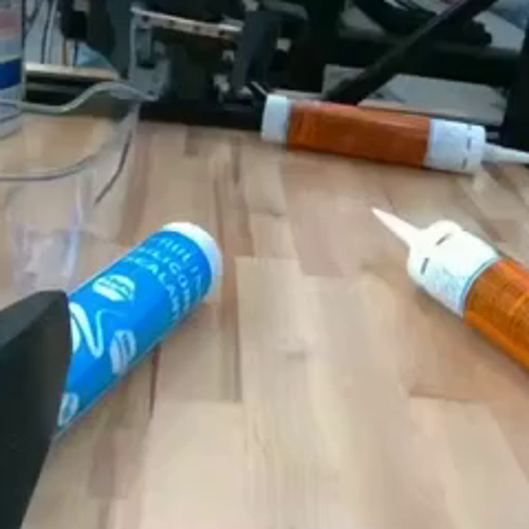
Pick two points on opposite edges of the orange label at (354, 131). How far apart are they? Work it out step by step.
Physical size ≈ 13.5 cm
Edge pixels: (290, 123), (427, 142)
Size in the image = √((427 − 290)² + (142 − 123)²) = 138 px
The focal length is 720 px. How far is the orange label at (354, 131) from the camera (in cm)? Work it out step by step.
Distance from the camera = focal length × physical size / size in the image = 720 × 13.5 / 138 = 70.4 cm
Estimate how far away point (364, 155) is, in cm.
70.0
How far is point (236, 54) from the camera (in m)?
0.707
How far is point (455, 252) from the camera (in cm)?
43.5
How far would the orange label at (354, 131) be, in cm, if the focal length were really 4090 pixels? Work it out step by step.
Distance from the camera = focal length × physical size / size in the image = 4090 × 13.5 / 138 = 400.1 cm
